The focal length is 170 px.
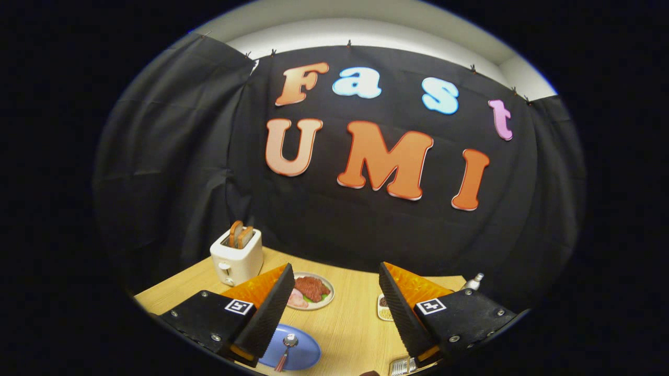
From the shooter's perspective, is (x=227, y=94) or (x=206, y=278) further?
(x=227, y=94)

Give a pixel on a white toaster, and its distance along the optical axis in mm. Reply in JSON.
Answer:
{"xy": [236, 258], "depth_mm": 378}

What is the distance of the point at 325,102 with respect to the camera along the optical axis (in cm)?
69.0

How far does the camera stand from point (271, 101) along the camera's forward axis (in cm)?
74.8

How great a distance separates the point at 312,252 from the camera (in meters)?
0.858

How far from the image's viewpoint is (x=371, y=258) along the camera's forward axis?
0.778 meters

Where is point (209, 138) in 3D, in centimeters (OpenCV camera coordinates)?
(-73.5, -36.6, 71.3)

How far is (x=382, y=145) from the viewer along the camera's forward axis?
0.671 meters

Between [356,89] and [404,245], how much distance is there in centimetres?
86.1

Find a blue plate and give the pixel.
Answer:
(300,354)

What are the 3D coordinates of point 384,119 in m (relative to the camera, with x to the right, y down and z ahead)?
(0.195, -0.367, 0.646)

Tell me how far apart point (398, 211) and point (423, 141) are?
365 mm

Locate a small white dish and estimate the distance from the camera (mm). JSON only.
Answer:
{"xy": [385, 310], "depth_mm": 405}

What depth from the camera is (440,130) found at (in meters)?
0.594

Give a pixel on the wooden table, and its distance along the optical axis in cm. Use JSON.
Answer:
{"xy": [355, 318], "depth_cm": 37.7}

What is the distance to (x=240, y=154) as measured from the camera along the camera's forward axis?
2.744 ft

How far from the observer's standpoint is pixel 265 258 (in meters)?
0.645

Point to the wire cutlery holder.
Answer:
(402, 365)

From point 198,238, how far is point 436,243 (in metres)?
1.327

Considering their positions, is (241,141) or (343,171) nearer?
(343,171)

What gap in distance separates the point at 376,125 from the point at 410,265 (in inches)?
30.45

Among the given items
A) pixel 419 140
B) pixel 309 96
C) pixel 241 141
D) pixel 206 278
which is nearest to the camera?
pixel 206 278
